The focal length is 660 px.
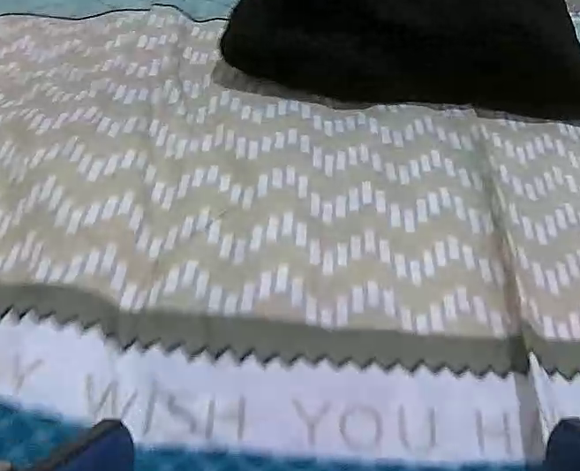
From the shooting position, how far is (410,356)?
254mm

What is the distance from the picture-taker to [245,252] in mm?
289

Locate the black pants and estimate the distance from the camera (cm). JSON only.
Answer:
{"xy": [412, 19], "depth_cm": 35.0}

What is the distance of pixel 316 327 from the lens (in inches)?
10.34

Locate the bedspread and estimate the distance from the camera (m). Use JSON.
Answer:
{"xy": [297, 214], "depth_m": 0.308}

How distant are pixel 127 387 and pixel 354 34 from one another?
228 mm

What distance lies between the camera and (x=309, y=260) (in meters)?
0.289

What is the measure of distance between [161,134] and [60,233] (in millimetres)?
87

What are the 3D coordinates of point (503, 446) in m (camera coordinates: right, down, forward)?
(0.078, 0.077, 0.224)

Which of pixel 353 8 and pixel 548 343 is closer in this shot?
pixel 548 343

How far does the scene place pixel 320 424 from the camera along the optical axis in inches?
9.11

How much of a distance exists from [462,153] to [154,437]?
226 mm

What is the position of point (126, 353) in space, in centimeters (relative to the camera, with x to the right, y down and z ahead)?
(-6.4, 4.5, 24.9)

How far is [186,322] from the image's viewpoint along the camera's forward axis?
260 millimetres

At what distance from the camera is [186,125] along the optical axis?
1.152 ft

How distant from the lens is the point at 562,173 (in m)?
0.348

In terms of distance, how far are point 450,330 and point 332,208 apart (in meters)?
0.085

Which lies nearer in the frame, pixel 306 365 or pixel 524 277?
pixel 306 365

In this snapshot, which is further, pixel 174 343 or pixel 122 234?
pixel 122 234
